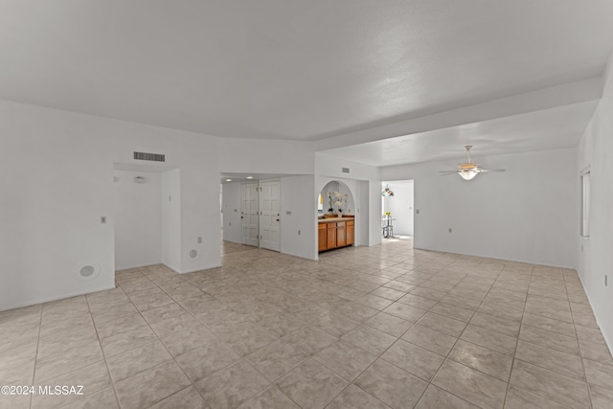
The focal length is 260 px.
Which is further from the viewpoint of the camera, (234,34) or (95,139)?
(95,139)

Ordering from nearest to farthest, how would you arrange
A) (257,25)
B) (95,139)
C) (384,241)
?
(257,25) < (95,139) < (384,241)

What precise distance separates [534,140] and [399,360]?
511cm

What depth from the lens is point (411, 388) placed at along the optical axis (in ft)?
6.75

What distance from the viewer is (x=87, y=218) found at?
4.21 metres

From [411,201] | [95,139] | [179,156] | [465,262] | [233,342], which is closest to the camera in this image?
[233,342]

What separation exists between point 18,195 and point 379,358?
205 inches

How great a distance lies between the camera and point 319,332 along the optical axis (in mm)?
2922

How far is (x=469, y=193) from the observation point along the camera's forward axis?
23.1 ft

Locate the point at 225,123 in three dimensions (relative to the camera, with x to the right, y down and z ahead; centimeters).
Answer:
(-149, -149, 471)

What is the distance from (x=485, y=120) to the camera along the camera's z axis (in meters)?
3.70

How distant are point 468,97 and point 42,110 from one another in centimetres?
615

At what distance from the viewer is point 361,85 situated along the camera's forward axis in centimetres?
316

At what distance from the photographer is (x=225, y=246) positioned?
8.42 metres

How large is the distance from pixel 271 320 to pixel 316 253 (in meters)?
3.42

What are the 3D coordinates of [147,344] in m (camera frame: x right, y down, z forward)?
(-1.68, 1.48, 2.71)

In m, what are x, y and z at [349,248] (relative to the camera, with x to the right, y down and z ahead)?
(1.36, 1.40, 8.19)

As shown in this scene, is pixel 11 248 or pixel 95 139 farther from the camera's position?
pixel 95 139

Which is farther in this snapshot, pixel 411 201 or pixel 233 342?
pixel 411 201

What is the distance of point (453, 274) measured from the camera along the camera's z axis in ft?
17.2

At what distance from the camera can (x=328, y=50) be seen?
2412 millimetres

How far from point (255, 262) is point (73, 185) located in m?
3.68

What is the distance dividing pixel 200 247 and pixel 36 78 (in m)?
3.61
